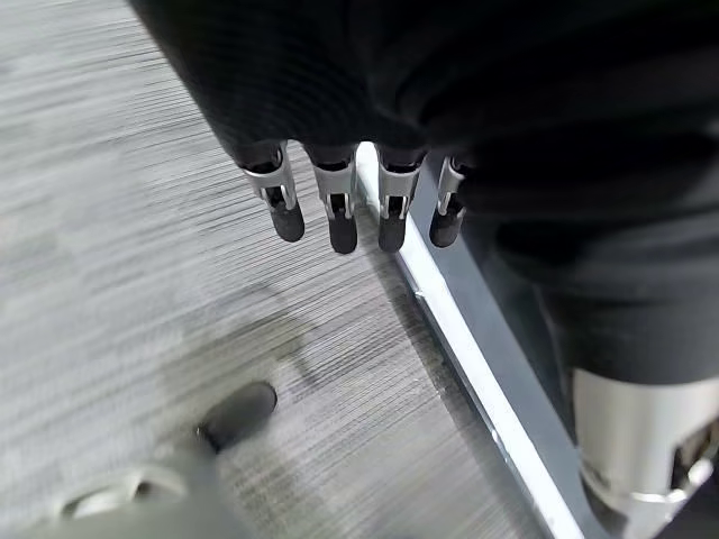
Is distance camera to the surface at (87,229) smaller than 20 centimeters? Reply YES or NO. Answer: NO
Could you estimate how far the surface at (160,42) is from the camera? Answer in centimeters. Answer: About 6.2 centimeters.
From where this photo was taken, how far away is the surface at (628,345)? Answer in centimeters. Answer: 6.2 centimeters from the camera.
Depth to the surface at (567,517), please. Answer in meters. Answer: Depth: 0.426 meters.
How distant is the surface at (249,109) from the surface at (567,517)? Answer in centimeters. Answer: 54.2 centimeters
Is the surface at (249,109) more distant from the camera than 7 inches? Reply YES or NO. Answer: NO
